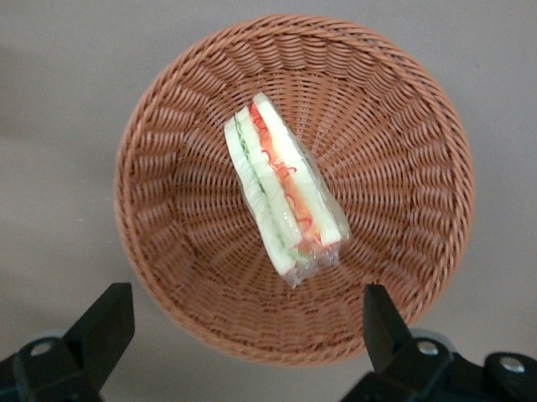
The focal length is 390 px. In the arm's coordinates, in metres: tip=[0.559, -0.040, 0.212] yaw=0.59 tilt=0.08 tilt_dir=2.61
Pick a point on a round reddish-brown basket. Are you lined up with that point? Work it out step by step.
Round reddish-brown basket: pixel (380, 127)
Going straight down, the gripper lands at: (266, 228)
Gap right in the picture ≈ 0.097 m
Gap up in the picture ≈ 0.065 m
Picture right, in the arm's axes = (cos(yaw), sin(yaw)) = (cos(0.59), sin(0.59)) = (0.831, 0.556)
Picture up, in the arm's axes = (-sin(yaw), cos(yaw)) = (-0.556, 0.831)
Move = gap right × picture right + gap up × picture up = 0.097 × (0.831, 0.556) + 0.065 × (-0.556, 0.831) = (0.044, 0.108) m
Goal = tip + move = (0.559, -0.040) + (0.044, 0.108) = (0.603, 0.068) m
Distance to move = √(0.044² + 0.108²) = 0.117 m
Lined up (within 0.02 m)? 0.117 ≥ 0.02, so no
